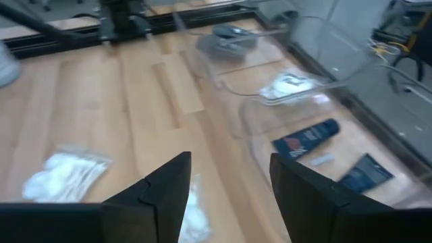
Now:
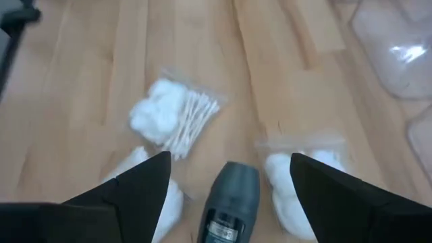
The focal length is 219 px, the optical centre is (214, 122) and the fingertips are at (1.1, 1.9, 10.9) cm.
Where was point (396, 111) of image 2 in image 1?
[238, 147]
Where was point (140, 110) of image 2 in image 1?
[33, 182]
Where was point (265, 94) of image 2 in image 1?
[143, 150]
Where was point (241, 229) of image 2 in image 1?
out of view
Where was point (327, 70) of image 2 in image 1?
[190, 126]
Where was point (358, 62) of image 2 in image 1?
[212, 117]
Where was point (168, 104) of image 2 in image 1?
[59, 172]
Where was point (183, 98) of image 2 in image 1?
[72, 165]
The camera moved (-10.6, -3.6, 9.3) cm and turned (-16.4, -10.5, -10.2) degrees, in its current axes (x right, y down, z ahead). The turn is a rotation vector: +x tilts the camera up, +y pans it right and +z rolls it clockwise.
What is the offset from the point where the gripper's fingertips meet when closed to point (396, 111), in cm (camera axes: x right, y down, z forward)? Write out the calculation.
In image 1: (238, 147)
Lens distortion: small
With the camera's turn undone = (238, 147) rotated by (16.4, 10.5, 10.2) degrees = (281, 92)
Disparity in x = 281 - 396 = -115 px
Pixels from centre = 281 - 214 = 67 px
Depth = (focal length * move right - pixels from centre * move ahead) / disparity = (219 * (-10.6) - 67 * 9.3) / (-115) = (-2321.4 - 623.1) / (-115) = -2944.5 / (-115) = 25.6 cm
Right of the camera: about 21.6 cm
Down from the camera: about -1.4 cm
Offset = (right, down, depth) - fingertips = (21.6, -1.4, 25.6) - (1.1, 1.9, 10.9) = (20.5, -3.3, 14.7) cm
Between the fingers? no
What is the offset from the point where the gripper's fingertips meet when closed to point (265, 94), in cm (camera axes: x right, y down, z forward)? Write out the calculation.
In image 1: (143, 150)
Lens distortion: small
With the camera's turn undone = (143, 150) rotated by (16.4, 10.5, 10.2) degrees = (187, 78)
Disparity in x = 187 - 265 = -78 px
Pixels from centre = 187 - 214 = -27 px
Depth = (focal length * move right - pixels from centre * move ahead) / disparity = (219 * (-10.6) - (-27) * 9.3) / (-78) = (-2321.4 - (-251.1)) / (-78) = -2070.3 / (-78) = 26.5 cm
Right of the camera: about 6.3 cm
Down from the camera: about -3.5 cm
Offset = (right, down, depth) - fingertips = (6.3, -3.5, 26.5) - (1.1, 1.9, 10.9) = (5.2, -5.4, 15.6) cm
Between the fingers? no
